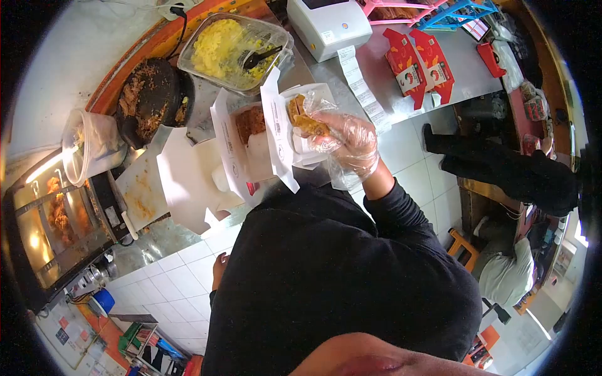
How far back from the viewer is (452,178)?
1345mm

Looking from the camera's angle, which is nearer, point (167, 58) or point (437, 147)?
point (167, 58)

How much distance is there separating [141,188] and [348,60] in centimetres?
83.1

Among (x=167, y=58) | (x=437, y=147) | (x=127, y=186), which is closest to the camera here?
(x=167, y=58)

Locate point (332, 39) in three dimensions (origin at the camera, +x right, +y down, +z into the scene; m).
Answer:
(0.088, -0.400, 0.380)

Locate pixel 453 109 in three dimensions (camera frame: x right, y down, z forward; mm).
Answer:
(1257, -676, 1087)

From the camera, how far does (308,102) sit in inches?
18.06

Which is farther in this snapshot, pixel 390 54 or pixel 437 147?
pixel 437 147

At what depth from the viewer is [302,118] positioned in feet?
0.72

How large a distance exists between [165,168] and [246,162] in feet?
0.70

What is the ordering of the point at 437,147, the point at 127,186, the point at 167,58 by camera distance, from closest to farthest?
1. the point at 167,58
2. the point at 127,186
3. the point at 437,147

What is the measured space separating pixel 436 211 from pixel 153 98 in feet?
6.88

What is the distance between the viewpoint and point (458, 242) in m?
1.37

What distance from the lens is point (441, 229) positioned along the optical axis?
1.53 meters

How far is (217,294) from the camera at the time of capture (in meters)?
0.25

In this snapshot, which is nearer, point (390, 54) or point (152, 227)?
point (390, 54)

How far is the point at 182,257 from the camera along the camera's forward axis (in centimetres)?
158.4

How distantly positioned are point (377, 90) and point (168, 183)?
68.1 centimetres

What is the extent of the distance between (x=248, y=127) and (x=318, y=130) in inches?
12.43

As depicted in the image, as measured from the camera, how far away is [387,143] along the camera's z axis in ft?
4.64

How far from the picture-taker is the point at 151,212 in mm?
547

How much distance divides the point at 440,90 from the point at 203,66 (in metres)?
0.74

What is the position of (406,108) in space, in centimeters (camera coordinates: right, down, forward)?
(38.1, -29.6, 55.9)
